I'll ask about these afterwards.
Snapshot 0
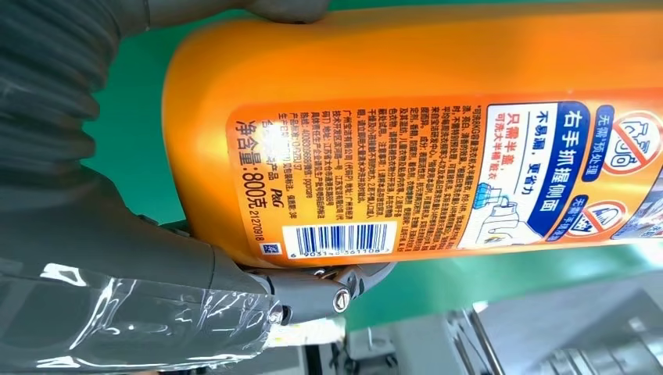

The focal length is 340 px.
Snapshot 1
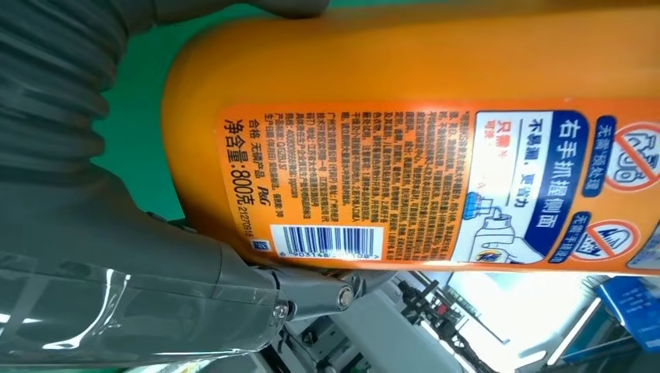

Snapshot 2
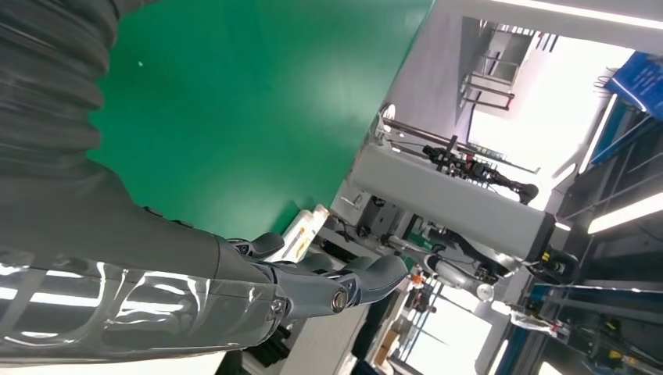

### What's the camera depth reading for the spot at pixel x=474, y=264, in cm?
157.4

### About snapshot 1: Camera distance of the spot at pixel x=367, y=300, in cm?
129.2

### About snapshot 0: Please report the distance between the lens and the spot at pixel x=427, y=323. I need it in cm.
118.5

